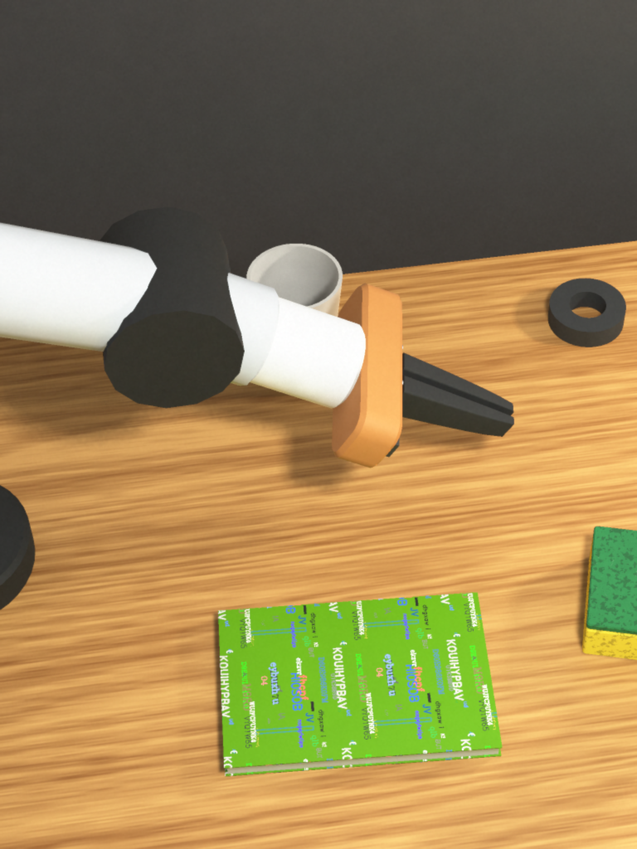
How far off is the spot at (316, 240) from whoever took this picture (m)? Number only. 1.80
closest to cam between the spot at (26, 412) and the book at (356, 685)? book at (356, 685)
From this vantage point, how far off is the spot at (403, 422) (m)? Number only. 1.42
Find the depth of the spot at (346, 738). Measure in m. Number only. 1.21
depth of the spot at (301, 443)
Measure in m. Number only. 1.40
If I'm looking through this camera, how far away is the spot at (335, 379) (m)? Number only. 1.22
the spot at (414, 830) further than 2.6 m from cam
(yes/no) no
